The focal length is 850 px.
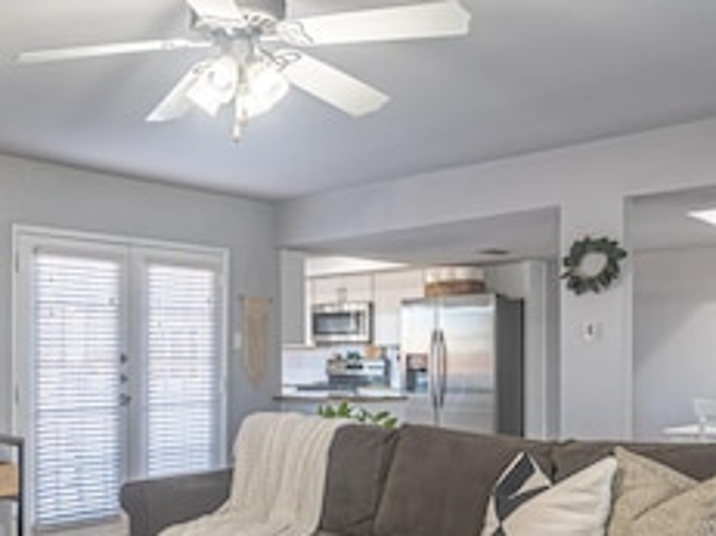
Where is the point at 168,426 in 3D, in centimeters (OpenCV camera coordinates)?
(-135, 112, 582)

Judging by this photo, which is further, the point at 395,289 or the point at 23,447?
the point at 395,289

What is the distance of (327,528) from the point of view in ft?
11.6

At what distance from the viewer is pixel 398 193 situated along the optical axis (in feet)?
20.0

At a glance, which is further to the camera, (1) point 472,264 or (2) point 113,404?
(1) point 472,264

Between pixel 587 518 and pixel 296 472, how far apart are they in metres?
1.32

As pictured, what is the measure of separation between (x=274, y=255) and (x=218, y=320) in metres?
0.80

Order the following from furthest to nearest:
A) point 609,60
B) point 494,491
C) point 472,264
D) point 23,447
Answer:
point 472,264 → point 23,447 → point 609,60 → point 494,491

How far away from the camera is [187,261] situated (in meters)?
6.03

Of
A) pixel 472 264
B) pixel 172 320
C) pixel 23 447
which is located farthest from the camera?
pixel 472 264

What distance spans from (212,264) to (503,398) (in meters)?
3.84

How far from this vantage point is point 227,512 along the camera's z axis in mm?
3660

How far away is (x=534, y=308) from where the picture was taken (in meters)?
8.84

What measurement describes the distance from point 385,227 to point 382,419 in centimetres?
228

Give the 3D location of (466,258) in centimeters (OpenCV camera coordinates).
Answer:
(91, -5, 841)

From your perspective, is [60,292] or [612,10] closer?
[612,10]

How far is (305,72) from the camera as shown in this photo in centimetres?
270

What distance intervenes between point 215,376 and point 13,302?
1.81 m

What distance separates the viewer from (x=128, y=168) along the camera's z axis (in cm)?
532

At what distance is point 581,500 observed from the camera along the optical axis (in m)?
2.87

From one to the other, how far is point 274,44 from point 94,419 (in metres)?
3.44

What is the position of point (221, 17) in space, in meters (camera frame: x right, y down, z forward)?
(-0.38, -0.66, 2.33)

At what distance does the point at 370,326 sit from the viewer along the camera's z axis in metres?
9.83
